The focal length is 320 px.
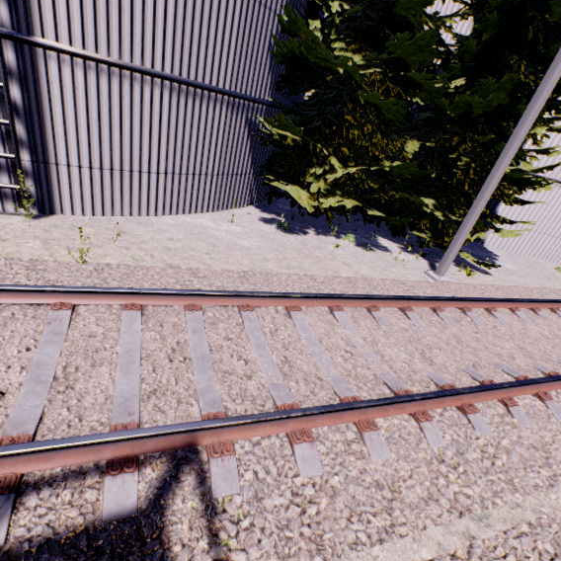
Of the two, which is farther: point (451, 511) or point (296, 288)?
point (296, 288)

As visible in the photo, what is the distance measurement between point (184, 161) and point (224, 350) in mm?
5170

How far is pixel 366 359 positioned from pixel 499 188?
763 centimetres

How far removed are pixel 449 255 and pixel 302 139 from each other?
502cm

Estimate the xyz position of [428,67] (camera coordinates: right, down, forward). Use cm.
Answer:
(378, -546, 855)

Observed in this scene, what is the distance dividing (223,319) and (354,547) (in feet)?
9.32

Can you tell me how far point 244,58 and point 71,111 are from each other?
12.7ft

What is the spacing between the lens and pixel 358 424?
3.27 metres

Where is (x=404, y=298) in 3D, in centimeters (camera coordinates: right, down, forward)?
(226, 35, 588)

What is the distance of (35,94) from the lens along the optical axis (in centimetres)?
521

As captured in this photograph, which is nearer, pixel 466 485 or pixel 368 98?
pixel 466 485

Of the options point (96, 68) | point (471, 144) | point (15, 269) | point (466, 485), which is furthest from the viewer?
point (471, 144)

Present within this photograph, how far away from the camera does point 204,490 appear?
2.41 meters

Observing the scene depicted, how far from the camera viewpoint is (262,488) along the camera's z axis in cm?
257

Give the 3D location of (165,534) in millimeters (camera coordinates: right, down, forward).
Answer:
(-815, 1797, 2125)

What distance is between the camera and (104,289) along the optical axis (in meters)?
3.86

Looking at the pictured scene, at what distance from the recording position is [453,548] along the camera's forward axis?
8.70ft

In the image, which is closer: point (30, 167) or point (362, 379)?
point (362, 379)

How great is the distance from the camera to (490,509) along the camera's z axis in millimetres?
3062

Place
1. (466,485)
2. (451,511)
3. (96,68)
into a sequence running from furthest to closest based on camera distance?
(96,68) → (466,485) → (451,511)

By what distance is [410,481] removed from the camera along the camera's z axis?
9.80 feet

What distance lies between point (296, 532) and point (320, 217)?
9309 millimetres

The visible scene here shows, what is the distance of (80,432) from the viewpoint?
253 centimetres
